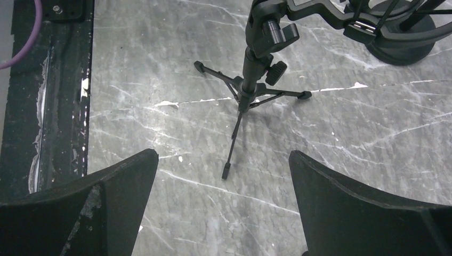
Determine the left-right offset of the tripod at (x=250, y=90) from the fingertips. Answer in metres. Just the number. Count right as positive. 0.027
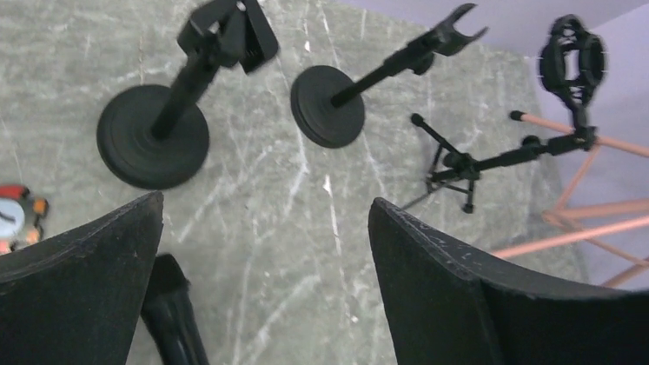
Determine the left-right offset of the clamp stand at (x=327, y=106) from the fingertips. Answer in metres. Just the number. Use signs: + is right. 0.066
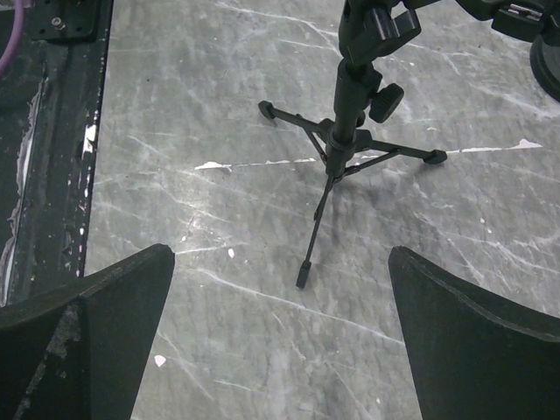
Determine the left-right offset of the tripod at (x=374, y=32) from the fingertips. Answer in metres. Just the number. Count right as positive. 0.038
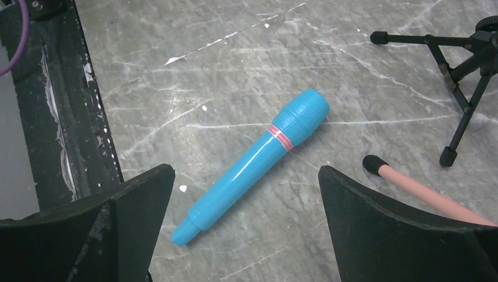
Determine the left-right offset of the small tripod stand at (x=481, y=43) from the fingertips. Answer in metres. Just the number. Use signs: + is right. 0.215
